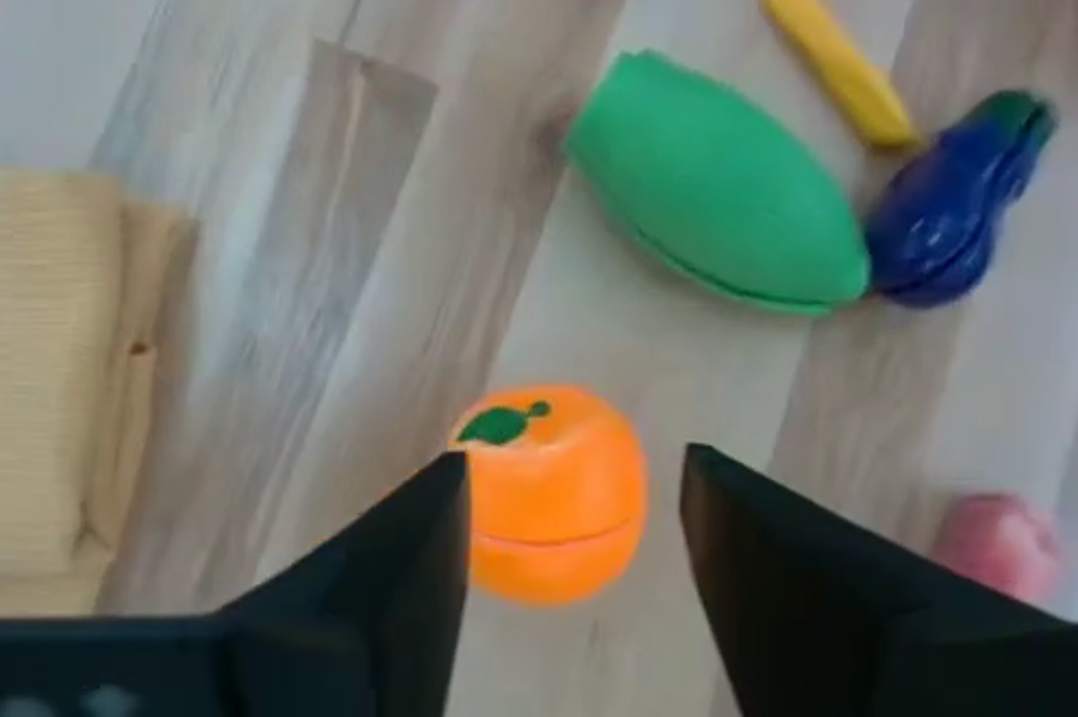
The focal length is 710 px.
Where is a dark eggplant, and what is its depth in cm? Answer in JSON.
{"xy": [953, 170], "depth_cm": 19.4}
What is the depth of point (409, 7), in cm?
21.3
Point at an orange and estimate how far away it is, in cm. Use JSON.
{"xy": [550, 492], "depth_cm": 16.0}
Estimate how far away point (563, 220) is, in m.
0.21
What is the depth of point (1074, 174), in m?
0.23
